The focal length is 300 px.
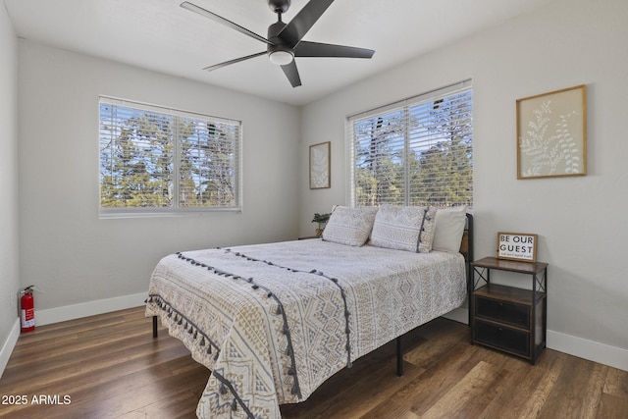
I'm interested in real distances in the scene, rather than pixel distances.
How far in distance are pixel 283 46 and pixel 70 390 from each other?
2.57m

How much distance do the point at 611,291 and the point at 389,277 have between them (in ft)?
5.21

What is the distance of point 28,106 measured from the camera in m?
2.78

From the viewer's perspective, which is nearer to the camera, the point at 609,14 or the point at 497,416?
the point at 497,416

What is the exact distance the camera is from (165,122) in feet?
11.8

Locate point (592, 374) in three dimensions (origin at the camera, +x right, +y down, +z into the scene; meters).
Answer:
(1.82, 1.08, 1.97)

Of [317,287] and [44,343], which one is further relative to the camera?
[44,343]

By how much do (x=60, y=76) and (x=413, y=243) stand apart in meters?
3.72

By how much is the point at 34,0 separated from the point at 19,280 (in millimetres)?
2344

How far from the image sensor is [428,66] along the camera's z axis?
10.2 ft

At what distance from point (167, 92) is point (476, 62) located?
3315 mm

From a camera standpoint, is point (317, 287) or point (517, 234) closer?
point (317, 287)

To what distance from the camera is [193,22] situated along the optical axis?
98.4 inches

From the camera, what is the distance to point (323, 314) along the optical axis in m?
1.55

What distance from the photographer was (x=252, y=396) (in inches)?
49.4

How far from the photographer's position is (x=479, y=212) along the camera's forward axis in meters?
2.75

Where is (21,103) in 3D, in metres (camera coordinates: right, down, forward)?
(-2.67, -0.97, 2.74)

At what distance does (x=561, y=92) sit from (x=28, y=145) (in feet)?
14.9

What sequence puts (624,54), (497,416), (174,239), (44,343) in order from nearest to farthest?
(497,416) < (624,54) < (44,343) < (174,239)

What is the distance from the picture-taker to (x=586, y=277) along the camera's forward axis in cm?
219

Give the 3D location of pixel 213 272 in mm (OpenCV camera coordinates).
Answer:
(-634, 396, 1896)

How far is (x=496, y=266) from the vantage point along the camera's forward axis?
2293 millimetres

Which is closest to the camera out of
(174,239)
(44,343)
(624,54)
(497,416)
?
(497,416)
